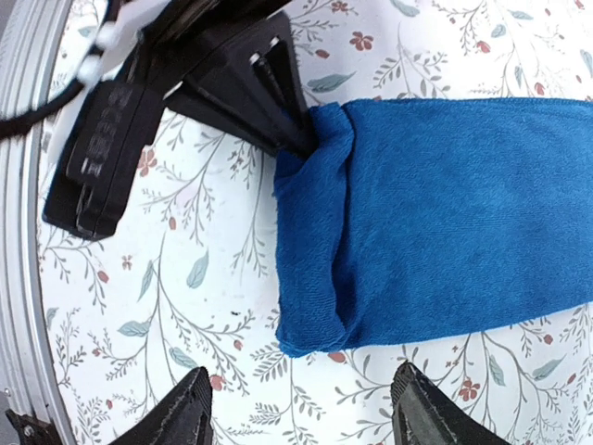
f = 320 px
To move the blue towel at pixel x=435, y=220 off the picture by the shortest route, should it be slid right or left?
right
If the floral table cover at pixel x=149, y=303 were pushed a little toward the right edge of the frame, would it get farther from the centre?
no
